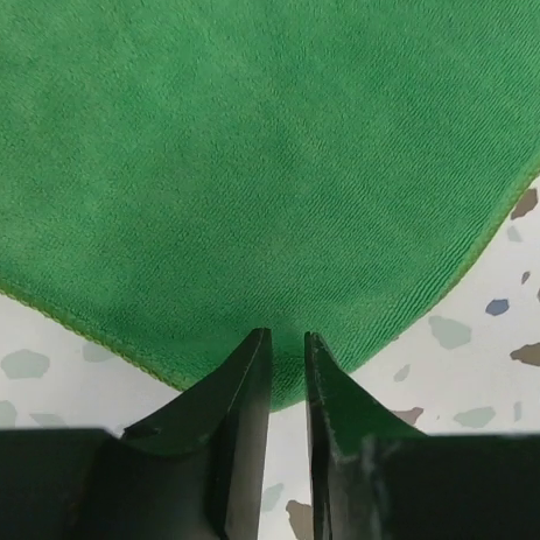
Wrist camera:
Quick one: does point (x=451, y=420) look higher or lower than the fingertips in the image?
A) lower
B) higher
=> A
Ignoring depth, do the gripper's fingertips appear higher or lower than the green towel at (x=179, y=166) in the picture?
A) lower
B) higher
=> A
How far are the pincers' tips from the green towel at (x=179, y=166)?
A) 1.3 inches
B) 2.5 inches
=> B
